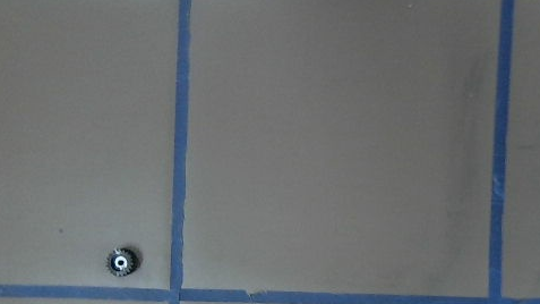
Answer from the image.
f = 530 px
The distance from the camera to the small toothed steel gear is 16.1 in.
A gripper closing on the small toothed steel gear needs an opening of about 1.0 in.
